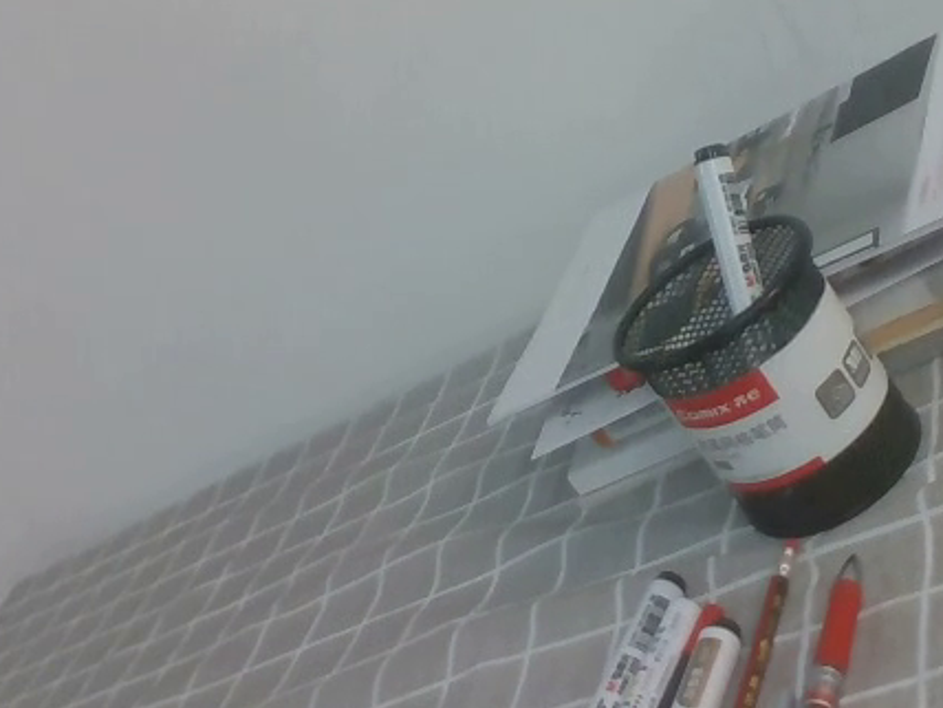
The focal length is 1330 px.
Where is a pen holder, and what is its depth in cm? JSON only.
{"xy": [785, 406], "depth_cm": 50.6}
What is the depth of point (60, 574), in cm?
118.8
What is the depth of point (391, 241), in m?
0.927
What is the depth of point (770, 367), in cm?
49.8
